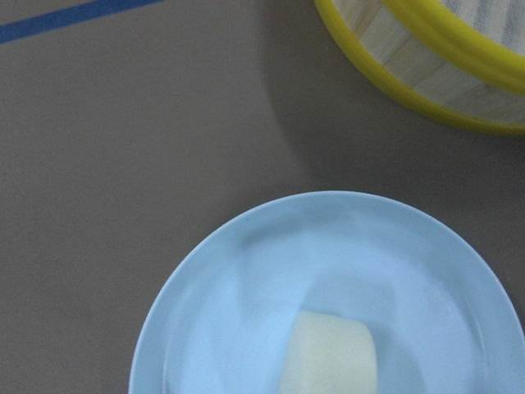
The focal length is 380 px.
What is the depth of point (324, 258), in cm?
19.3
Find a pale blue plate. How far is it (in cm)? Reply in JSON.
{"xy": [365, 258], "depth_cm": 19.4}
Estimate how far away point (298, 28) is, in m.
0.204
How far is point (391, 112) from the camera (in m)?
0.203
